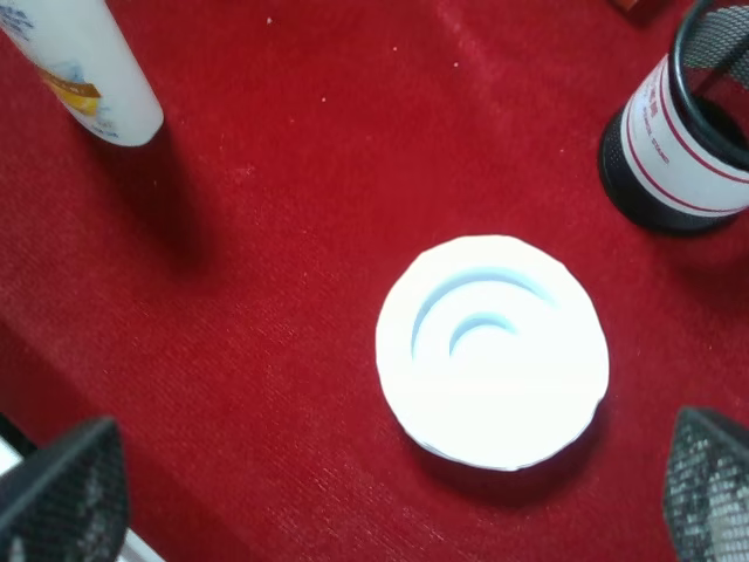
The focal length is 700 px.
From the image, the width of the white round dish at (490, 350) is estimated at 4.1 inches.
